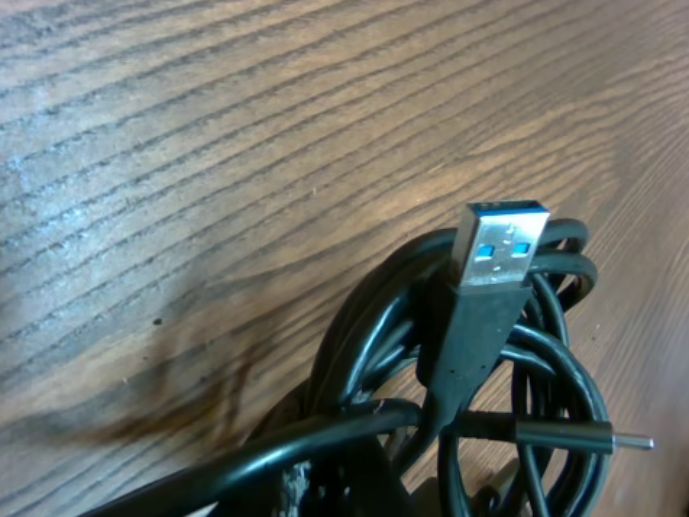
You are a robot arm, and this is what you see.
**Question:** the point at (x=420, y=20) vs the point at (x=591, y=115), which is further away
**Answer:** Farther: the point at (x=591, y=115)

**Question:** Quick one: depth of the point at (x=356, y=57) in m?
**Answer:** It's about 0.179m away.

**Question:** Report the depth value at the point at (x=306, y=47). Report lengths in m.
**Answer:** About 0.163m from the camera.

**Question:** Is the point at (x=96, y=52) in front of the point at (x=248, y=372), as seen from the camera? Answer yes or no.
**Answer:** Yes

